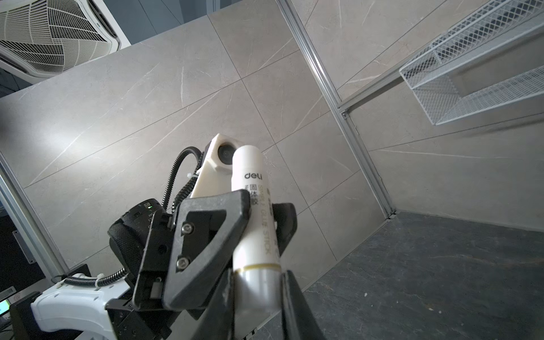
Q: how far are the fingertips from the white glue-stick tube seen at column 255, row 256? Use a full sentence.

The white glue-stick tube seen at column 255, row 256 is located 1.3 cm from the end effector's fingertips.

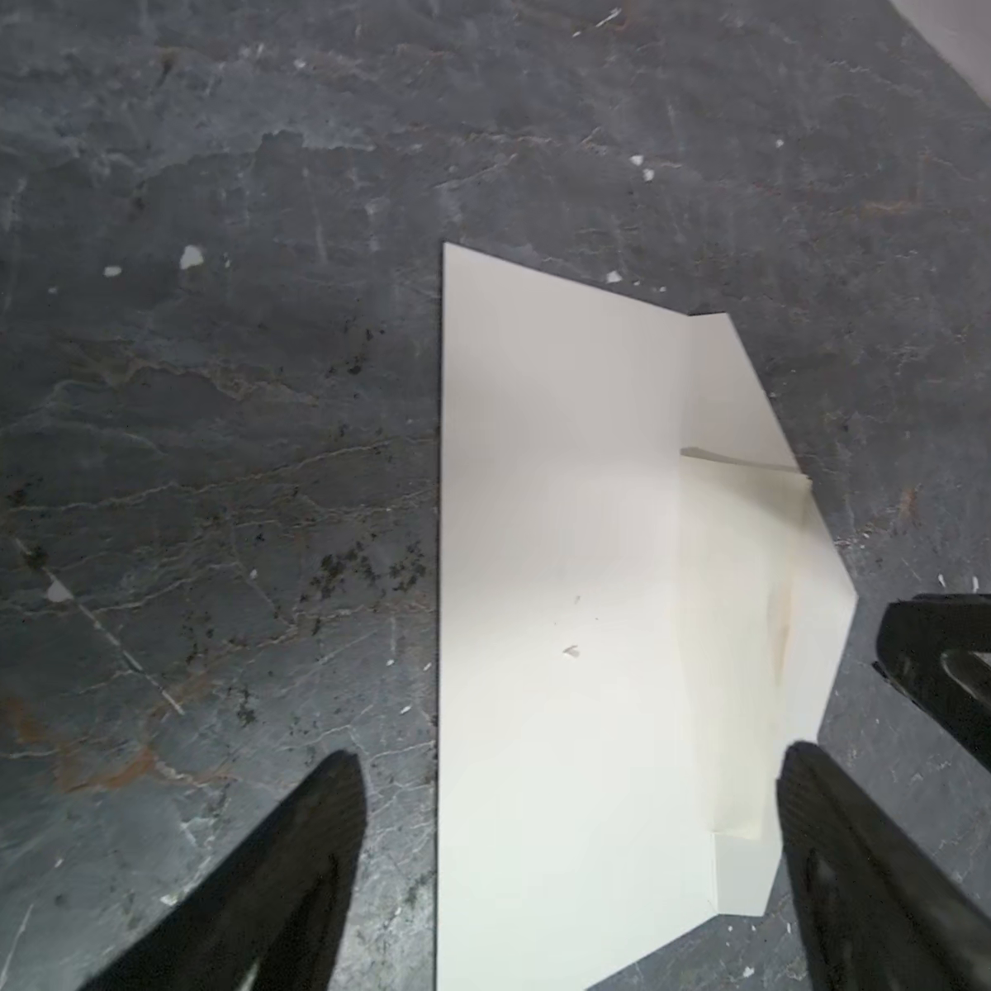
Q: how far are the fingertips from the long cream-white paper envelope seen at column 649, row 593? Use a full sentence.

The long cream-white paper envelope seen at column 649, row 593 is located 11.8 cm from the end effector's fingertips.

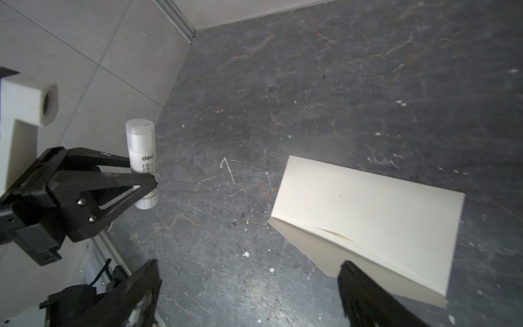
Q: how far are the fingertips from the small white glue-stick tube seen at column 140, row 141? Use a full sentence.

The small white glue-stick tube seen at column 140, row 141 is located 15.6 cm from the end effector's fingertips.

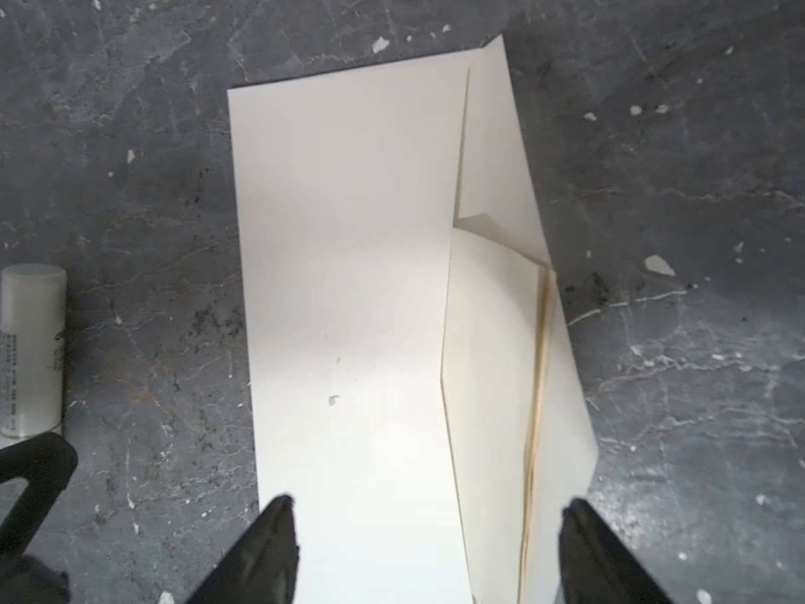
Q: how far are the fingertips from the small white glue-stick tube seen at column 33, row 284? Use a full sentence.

The small white glue-stick tube seen at column 33, row 284 is located 23.8 cm from the end effector's fingertips.

